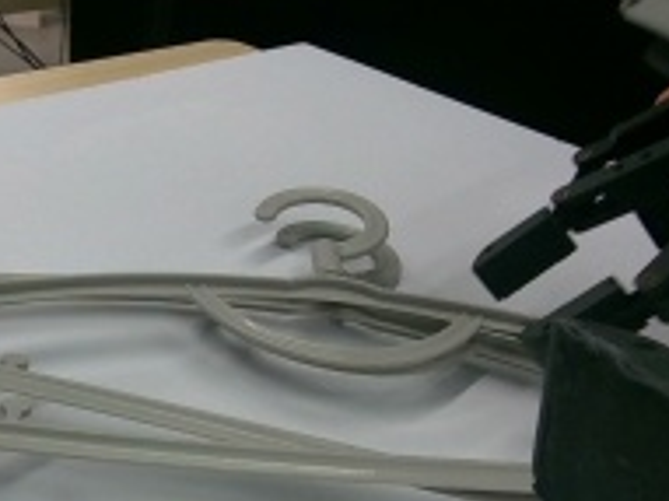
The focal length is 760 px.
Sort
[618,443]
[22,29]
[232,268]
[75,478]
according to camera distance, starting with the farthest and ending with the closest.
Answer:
[22,29] → [232,268] → [75,478] → [618,443]

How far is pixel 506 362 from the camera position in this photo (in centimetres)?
33.3

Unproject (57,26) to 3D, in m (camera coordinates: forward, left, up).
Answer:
(1.777, 0.664, 0.540)

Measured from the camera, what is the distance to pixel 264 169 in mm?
472

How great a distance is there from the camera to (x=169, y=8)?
141.3 centimetres

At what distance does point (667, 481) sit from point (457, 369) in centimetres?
25.4

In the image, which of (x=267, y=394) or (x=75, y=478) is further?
(x=267, y=394)

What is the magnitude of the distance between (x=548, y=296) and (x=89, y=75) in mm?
393

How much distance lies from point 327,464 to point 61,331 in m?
0.127

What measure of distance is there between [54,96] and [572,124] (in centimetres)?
70.2

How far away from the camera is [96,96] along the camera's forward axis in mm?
524

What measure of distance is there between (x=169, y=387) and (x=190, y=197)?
0.525 ft

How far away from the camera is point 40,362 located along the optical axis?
0.919 ft

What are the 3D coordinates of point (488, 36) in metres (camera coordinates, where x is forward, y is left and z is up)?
(1.068, -0.194, 0.278)

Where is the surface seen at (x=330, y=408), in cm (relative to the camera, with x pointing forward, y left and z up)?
(29.6, 0.2, -6.1)

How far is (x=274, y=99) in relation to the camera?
0.579 metres

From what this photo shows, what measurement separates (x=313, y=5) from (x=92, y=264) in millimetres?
989

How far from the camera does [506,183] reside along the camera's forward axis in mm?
520

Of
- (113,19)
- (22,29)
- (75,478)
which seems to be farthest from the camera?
(22,29)

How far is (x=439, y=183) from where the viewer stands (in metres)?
0.501

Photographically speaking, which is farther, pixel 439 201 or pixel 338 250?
pixel 439 201

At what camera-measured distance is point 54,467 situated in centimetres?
23.9
